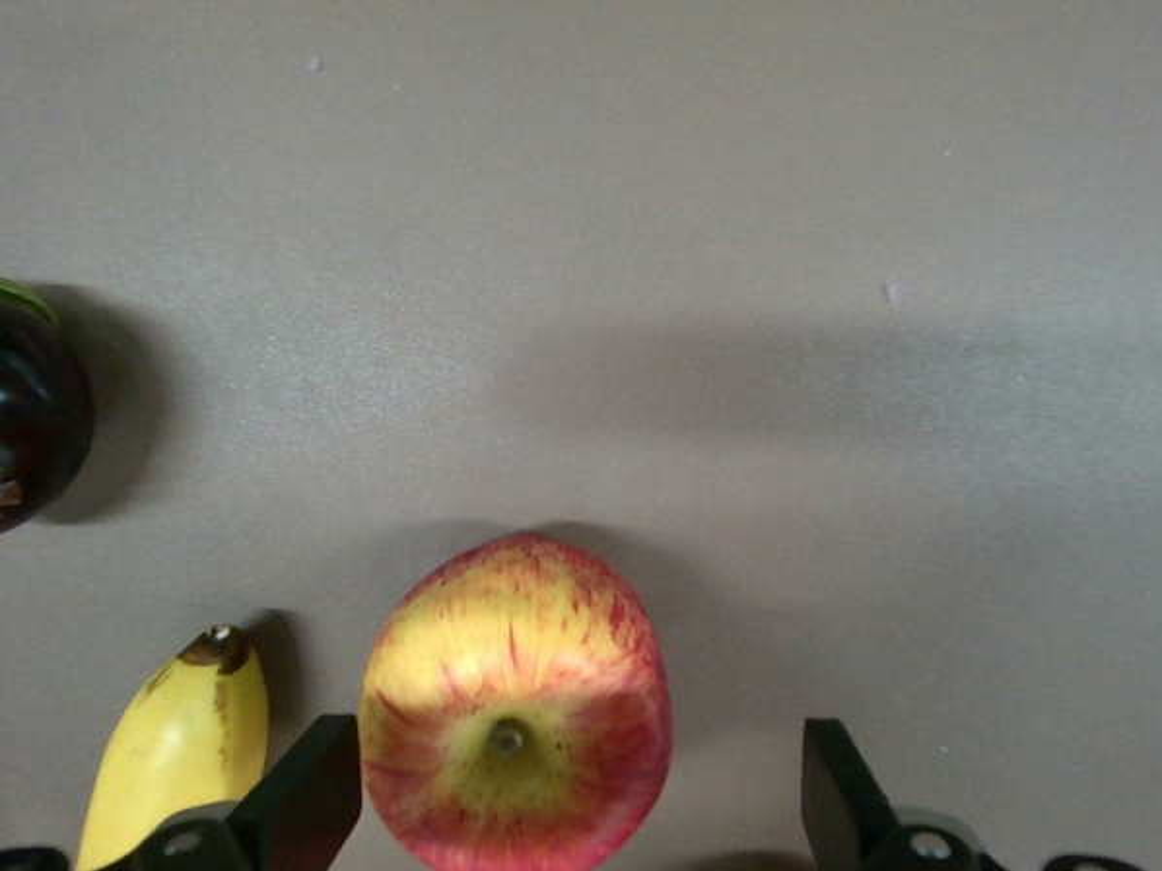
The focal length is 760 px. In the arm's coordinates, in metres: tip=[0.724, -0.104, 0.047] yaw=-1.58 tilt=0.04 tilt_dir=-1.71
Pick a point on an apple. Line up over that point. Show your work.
Apple: pixel (515, 712)
Going straight down, the gripper lands at: (580, 759)
Offset right in the picture ≈ -0.012 m
Offset up in the picture ≈ 0.015 m
Picture right, in the arm's axes = (cos(yaw), sin(yaw)) = (cos(-1.58), sin(-1.58)) = (-0.009, -1.000)
Picture up, in the arm's axes = (-sin(yaw), cos(yaw)) = (1.000, -0.009)
Move = offset right * picture right + offset up * picture up = -0.012 * (-0.009, -1.000) + 0.015 * (1.000, -0.009) = (0.015, 0.012) m
Goal = tip + move = (0.724, -0.104) + (0.015, 0.012) = (0.739, -0.092) m
Length of the move = sqrt(0.015^2 + 0.012^2) = 0.019 m
Lined up before the move (within 0.02 m)? 0.019 < 0.02, so yes
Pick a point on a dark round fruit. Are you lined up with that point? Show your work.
Dark round fruit: pixel (30, 418)
Going straight down, the gripper lands at: (580, 759)
Offset right in the picture ≈ -0.121 m
Offset up in the picture ≈ 0.076 m
Picture right, in the arm's axes = (cos(yaw), sin(yaw)) = (cos(-1.58), sin(-1.58)) = (-0.009, -1.000)
Picture up, in the arm's axes = (-sin(yaw), cos(yaw)) = (1.000, -0.009)
Move = offset right * picture right + offset up * picture up = -0.121 * (-0.009, -1.000) + 0.076 * (1.000, -0.009) = (0.077, 0.120) m
Goal = tip + move = (0.724, -0.104) + (0.077, 0.120) = (0.801, 0.016) m
Length of the move = sqrt(0.077^2 + 0.120^2) = 0.143 m
Lined up (within 0.02 m)? 0.143 >= 0.02, so no
